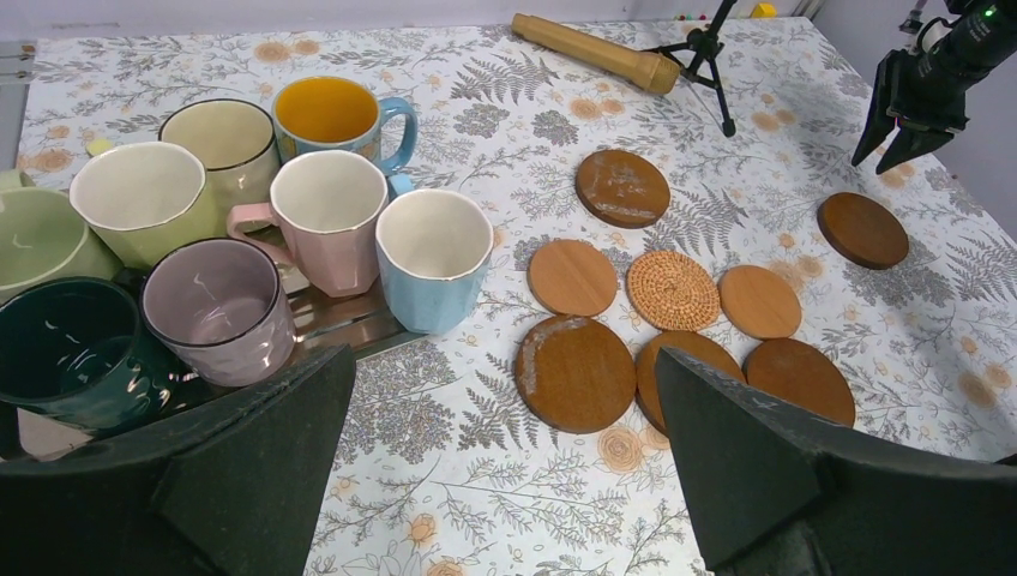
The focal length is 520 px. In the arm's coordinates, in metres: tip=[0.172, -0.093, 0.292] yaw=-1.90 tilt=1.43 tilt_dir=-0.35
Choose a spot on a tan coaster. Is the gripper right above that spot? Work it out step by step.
Tan coaster: pixel (672, 288)
Where the gripper would land: (445, 513)
Error right in the image: about 0.216 m
Error up in the image: about 0.219 m
Image right, in the arm's axes = (cos(yaw), sin(yaw)) = (cos(-1.90), sin(-1.90)) = (-0.323, -0.946)
Image up, in the arm's axes = (-sin(yaw), cos(yaw)) = (0.946, -0.323)
Move = error right * image right + error up * image up = 0.216 * (-0.323, -0.946) + 0.219 * (0.946, -0.323) = (0.137, -0.275) m
Target = tip + move = (0.172, -0.093) + (0.137, -0.275) = (0.309, -0.368) m
Length of the move = sqrt(0.137^2 + (-0.275)^2) = 0.307 m
Lined up (within 0.02 m)? 0.307 >= 0.02, so no
